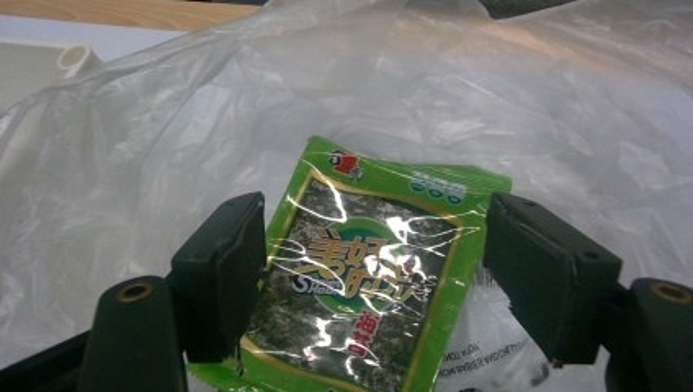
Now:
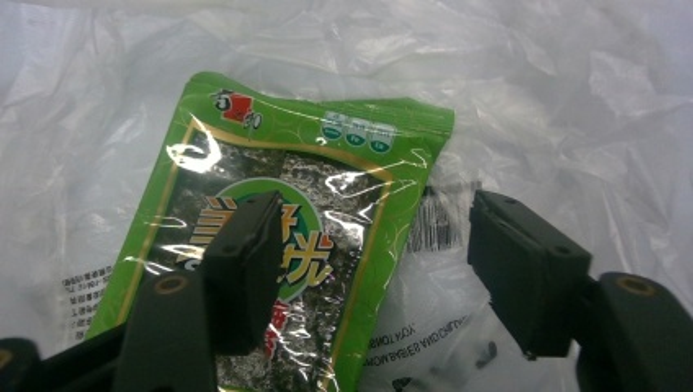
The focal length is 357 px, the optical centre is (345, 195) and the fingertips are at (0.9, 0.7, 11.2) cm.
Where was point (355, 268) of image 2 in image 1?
[432, 292]
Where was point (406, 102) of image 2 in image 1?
[473, 168]
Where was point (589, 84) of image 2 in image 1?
[619, 164]
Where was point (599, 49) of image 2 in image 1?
[625, 140]
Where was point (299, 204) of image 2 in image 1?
[389, 239]
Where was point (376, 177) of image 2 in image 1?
[450, 222]
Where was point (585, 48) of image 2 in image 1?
[615, 138]
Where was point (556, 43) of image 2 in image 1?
[592, 133]
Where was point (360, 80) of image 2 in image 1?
[435, 150]
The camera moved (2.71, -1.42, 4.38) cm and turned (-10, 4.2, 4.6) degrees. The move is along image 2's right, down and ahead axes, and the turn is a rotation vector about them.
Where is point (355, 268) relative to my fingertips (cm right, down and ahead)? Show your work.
Match in image 1: (432, 292)
Lens distortion: small
With the camera's turn undone = (432, 292) rotated by (10, -4.2, -4.6) degrees = (407, 221)
Parallax in x = 407 - 355 = 52 px
Pixels from centre = 407 - 345 = 62 px
Depth = (focal length * move right - pixels from centre * move ahead) / parallax = (357 * 2.71 - 62 * 4.38) / 52 = (967.47 - 271.56) / 52 = 695.91 / 52 = 13.4 cm
Right of the camera = (x - centre x) * depth / focal length = (355 - 345) * 13.4 / 357 = 0.4 cm
Down from the camera = (y - centre y) * depth / focal length = (268 - 195) * 13.4 / 357 = 2.7 cm
From the fingertips = (right, down, depth) - fingertips = (0.4, 2.7, 13.4) - (0.9, 0.7, 11.2) = (-0.5, 2.0, 2.2) cm
Between the fingers? no
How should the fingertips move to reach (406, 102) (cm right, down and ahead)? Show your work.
Match in image 1: (473, 168)
Lens distortion: small
With the camera's turn undone = (473, 168) rotated by (10, -4.2, -4.6) degrees = (443, 96)
Parallax in x = 443 - 406 = 37 px
Pixels from centre = 443 - 345 = 98 px
Depth = (focal length * move right - pixels from centre * move ahead) / parallax = (357 * 2.71 - 98 * 4.38) / 37 = (967.47 - 429.24) / 37 = 538.23 / 37 = 14.5 cm
Right of the camera = (x - centre x) * depth / focal length = (406 - 345) * 14.5 / 357 = 2.5 cm
Down from the camera = (y - centre y) * depth / focal length = (102 - 195) * 14.5 / 357 = -3.8 cm
From the fingertips = (right, down, depth) - fingertips = (2.5, -3.8, 14.5) - (0.9, 0.7, 11.2) = (1.6, -4.5, 3.3) cm
Between the fingers? no
